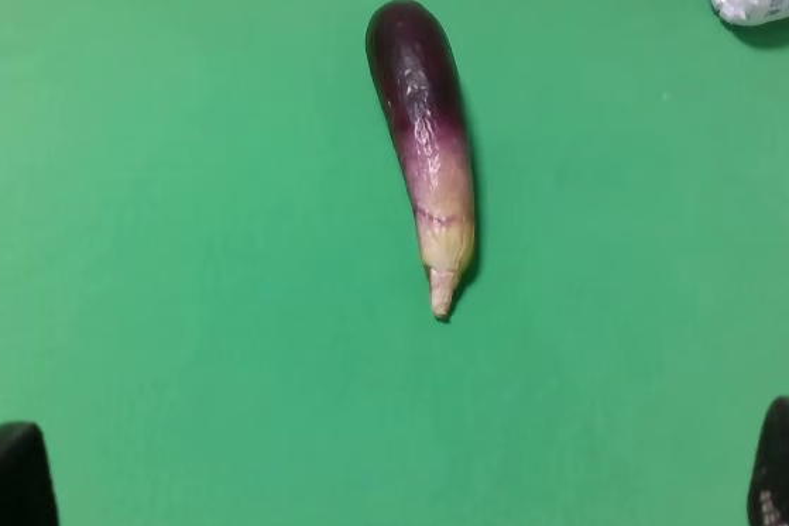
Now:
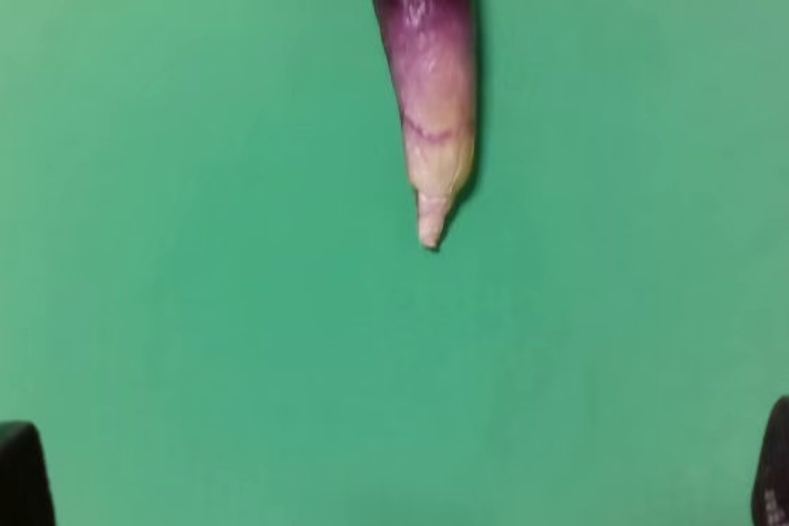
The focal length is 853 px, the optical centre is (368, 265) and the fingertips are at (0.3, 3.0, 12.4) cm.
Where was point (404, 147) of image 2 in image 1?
[417, 233]
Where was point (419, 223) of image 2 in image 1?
[432, 294]
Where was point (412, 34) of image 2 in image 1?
[422, 146]
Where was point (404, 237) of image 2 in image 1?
[418, 311]
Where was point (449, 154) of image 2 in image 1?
[455, 235]
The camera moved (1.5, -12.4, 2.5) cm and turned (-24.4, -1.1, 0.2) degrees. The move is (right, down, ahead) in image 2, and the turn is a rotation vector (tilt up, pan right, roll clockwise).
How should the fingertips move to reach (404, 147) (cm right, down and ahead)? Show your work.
In image 1: (417, 233)
Lens distortion: small
Without the rotation = (417, 233) rotated by (24.4, 1.1, -0.2) degrees = (440, -162)
Shift in y = -162 - 147 = -309 px
Pixels from centre = -162 - 265 = -427 px
Depth = (focal length × move down - pixels from centre × move ahead) / shift = (853 × (-12.4) - (-427) × 2.5) / (-309) = (-10577.2 - (-1067.5)) / (-309) = -9509.7 / (-309) = 30.8 cm
Right of the camera = (x - centre x) × depth / focal length = (404 - 368) × 30.8 / 853 = 1.3 cm
Down from the camera = (y - centre y) × depth / focal length = (147 - 265) × 30.8 / 853 = -4.3 cm
From the fingertips = (right, down, depth) - fingertips = (1.3, -4.3, 30.8) - (0.3, 3.0, 12.4) = (1.0, -7.3, 18.4) cm
Between the fingers? no
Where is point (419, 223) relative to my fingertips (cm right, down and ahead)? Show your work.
In image 1: (432, 294)
Lens distortion: small
Without the rotation = (432, 294) rotated by (24.4, 1.1, -0.2) degrees = (454, -88)
Shift in y = -88 - 223 = -311 px
Pixels from centre = -88 - 265 = -353 px
Depth = (focal length × move down - pixels from centre × move ahead) / shift = (853 × (-12.4) - (-353) × 2.5) / (-311) = (-10577.2 - (-882.5)) / (-311) = -9694.7 / (-311) = 31.2 cm
Right of the camera = (x - centre x) × depth / focal length = (419 - 368) × 31.2 / 853 = 1.9 cm
Down from the camera = (y - centre y) × depth / focal length = (223 - 265) × 31.2 / 853 = -1.5 cm
From the fingertips = (right, down, depth) - fingertips = (1.9, -1.5, 31.2) - (0.3, 3.0, 12.4) = (1.6, -4.5, 18.8) cm
Between the fingers? no
